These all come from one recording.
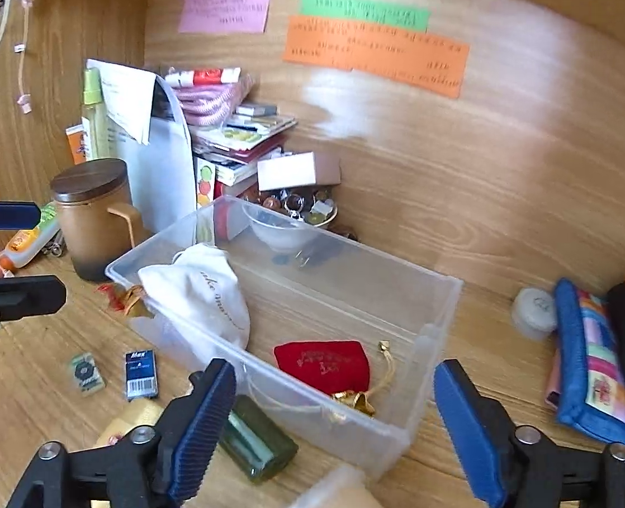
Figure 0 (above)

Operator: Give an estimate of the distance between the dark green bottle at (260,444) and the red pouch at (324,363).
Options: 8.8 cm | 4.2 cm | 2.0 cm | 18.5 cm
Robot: 8.8 cm
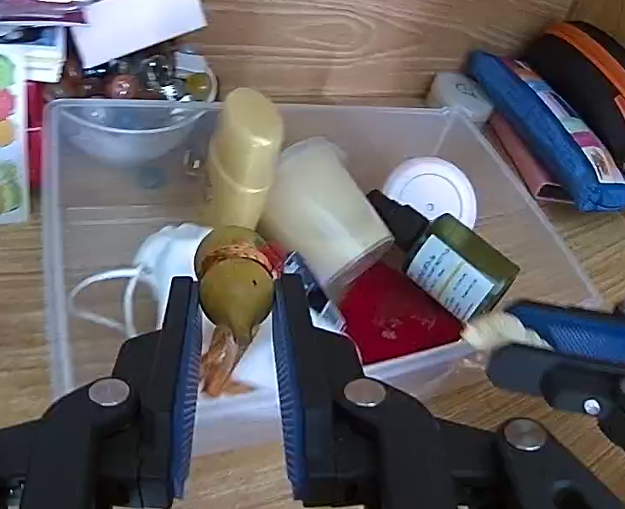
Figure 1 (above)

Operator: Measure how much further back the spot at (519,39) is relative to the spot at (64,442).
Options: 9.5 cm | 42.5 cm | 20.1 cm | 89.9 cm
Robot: 42.5 cm
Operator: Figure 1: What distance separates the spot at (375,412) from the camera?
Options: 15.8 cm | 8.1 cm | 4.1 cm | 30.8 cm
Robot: 8.1 cm
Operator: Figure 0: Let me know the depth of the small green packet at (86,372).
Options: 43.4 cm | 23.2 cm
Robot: 23.2 cm
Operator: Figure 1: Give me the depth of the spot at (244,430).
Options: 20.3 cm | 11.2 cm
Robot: 20.3 cm
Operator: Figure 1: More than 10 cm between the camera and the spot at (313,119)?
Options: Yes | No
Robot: Yes
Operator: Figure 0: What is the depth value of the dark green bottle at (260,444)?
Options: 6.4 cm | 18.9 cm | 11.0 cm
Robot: 18.9 cm
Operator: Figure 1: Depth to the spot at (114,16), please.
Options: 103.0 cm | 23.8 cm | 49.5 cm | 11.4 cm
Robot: 23.8 cm
